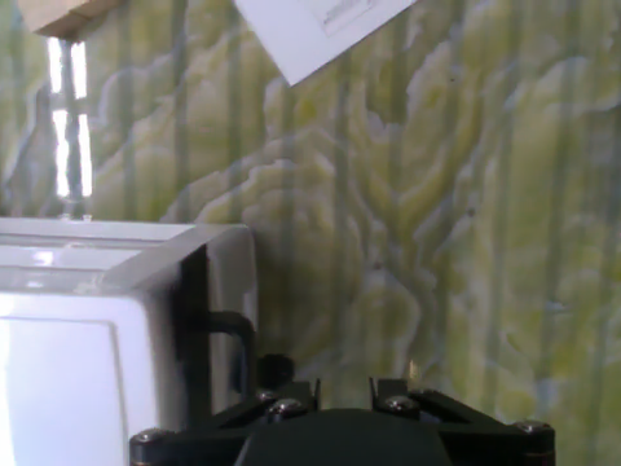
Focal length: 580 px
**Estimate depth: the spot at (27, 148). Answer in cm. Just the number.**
44.7

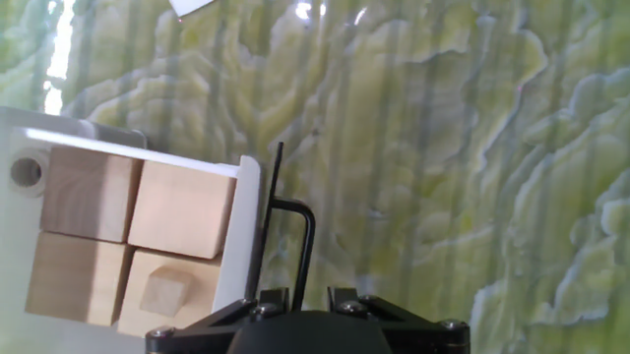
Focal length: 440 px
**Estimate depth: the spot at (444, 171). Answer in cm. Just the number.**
41.2

